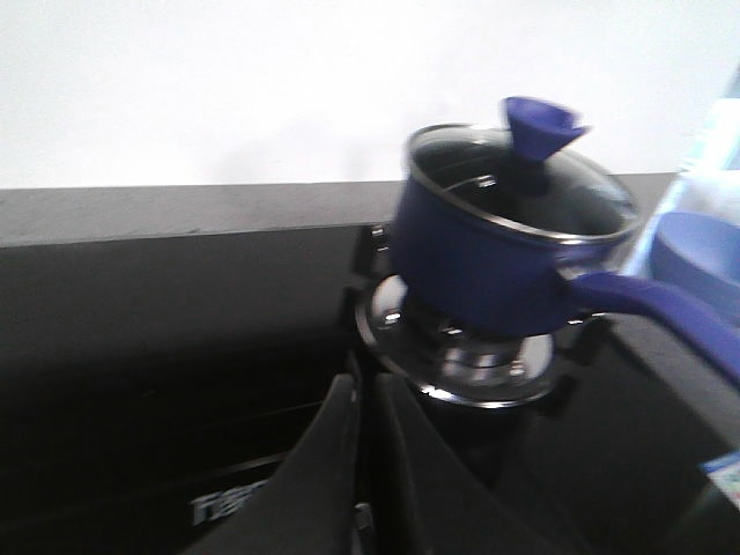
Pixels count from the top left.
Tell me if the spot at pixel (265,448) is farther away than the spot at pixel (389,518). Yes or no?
yes
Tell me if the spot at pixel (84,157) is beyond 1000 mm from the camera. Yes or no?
no
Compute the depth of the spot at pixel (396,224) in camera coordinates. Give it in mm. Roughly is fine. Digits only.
414
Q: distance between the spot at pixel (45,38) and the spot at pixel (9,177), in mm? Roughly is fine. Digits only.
133
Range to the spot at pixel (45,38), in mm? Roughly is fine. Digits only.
465
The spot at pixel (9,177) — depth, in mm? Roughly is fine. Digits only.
518
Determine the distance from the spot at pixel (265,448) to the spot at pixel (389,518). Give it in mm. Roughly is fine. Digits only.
290
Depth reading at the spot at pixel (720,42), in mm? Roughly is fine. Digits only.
802
